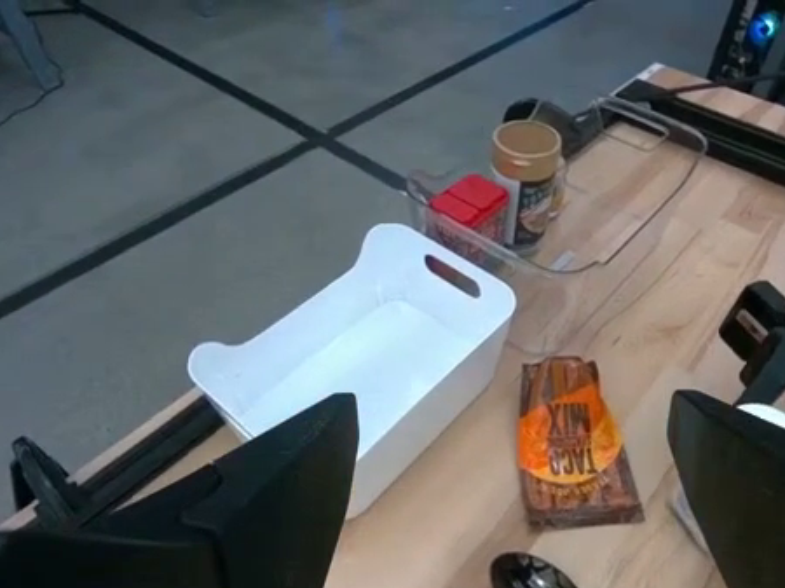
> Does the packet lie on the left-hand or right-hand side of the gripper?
right
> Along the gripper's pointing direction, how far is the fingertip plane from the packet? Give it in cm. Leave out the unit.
26.2
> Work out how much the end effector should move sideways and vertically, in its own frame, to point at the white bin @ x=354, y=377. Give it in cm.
left by 10.3; down by 14.0
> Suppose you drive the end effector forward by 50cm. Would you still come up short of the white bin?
no
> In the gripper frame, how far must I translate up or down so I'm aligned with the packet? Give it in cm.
down by 17.0
